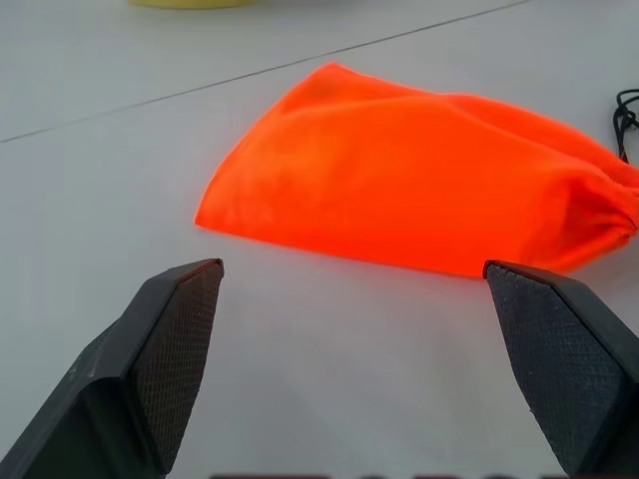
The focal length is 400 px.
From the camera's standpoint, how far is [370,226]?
0.17 meters

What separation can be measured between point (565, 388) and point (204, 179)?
0.18 meters

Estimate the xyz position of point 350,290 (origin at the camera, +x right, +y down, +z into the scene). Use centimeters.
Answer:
(1.3, 2.0, 15.8)

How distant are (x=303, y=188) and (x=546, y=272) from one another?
108mm

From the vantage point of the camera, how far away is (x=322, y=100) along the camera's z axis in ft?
0.69

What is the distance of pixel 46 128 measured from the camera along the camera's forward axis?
9.29 inches

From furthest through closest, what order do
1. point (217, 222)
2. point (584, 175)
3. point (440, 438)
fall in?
point (217, 222)
point (584, 175)
point (440, 438)

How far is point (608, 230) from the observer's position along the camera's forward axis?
150 mm

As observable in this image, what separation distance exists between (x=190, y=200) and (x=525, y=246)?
0.493ft

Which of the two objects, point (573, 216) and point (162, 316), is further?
point (573, 216)

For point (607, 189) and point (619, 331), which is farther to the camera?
point (607, 189)

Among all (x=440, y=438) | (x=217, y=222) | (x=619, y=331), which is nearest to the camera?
(x=619, y=331)

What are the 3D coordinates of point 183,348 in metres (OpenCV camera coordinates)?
(-0.026, 0.021, 0.076)

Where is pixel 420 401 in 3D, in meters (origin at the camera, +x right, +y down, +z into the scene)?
(0.032, 0.051, 0.125)

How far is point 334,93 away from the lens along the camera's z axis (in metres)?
0.21

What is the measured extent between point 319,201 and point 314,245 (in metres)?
0.02

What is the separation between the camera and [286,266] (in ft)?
0.55

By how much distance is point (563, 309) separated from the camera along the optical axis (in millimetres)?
71

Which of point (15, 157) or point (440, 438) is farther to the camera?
point (15, 157)

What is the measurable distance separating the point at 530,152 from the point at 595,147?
0.149 ft

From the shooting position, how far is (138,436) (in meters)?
0.06

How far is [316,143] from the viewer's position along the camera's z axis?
0.18 metres

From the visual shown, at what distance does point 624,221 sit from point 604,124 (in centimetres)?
14.3
